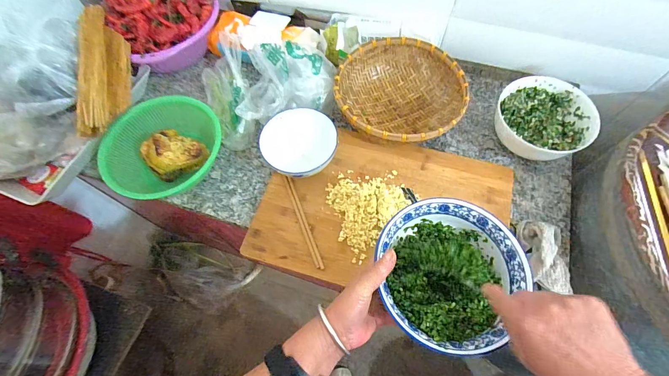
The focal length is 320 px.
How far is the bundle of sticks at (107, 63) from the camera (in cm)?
65.8
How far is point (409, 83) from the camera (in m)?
0.649
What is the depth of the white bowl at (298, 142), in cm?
63.9
